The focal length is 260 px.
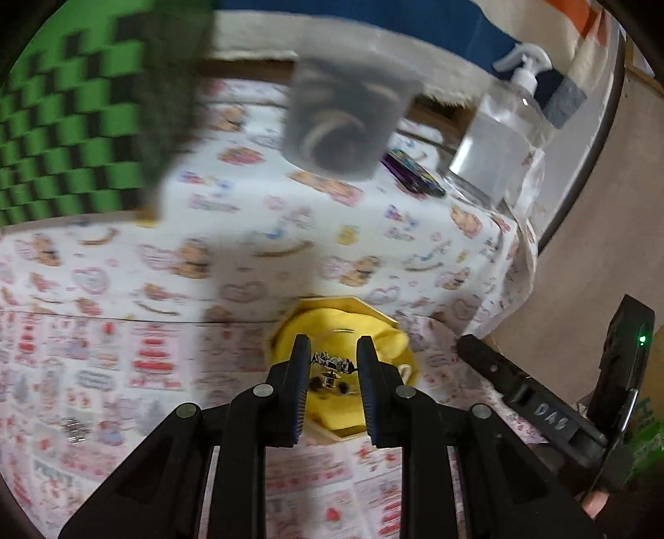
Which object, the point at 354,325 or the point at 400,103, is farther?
the point at 354,325

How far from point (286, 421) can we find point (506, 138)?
302mm

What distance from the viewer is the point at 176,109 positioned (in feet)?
0.360

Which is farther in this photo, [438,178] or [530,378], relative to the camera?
[438,178]

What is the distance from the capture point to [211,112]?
0.558 feet

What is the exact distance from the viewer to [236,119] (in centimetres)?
18.3

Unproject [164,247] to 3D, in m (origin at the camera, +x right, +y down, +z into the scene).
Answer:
(-0.106, -0.019, 0.137)

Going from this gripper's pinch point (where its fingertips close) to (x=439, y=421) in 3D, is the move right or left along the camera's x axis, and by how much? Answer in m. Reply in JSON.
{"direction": "right", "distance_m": 0.031}

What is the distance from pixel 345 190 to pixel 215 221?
83 millimetres

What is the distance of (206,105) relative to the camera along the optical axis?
0.164m

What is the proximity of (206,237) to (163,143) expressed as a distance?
0.065 m

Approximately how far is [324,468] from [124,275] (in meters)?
0.209

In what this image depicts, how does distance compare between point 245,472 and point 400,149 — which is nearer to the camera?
point 245,472

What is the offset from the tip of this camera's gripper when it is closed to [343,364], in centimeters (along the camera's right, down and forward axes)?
(0.7, 1.3, 0.2)

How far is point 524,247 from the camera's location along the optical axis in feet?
0.792

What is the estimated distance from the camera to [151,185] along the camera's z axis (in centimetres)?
9.7

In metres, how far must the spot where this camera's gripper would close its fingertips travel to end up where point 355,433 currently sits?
0.077

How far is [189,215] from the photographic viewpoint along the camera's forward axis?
128mm

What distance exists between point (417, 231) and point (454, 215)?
4.0 centimetres

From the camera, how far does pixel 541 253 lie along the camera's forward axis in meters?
0.259

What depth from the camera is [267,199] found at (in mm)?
138

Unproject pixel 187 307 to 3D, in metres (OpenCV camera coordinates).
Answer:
(-0.119, 0.026, 0.187)

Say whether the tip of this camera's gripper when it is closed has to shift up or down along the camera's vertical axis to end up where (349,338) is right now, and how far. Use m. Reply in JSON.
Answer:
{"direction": "down", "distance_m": 0.020}

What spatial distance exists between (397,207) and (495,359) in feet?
0.400

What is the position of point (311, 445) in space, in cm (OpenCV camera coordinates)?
(-1.4, 13.1, 16.7)

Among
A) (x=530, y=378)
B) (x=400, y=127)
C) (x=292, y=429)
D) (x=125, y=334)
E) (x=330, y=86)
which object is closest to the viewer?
(x=292, y=429)

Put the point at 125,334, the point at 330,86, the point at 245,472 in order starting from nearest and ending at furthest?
the point at 245,472 < the point at 330,86 < the point at 125,334
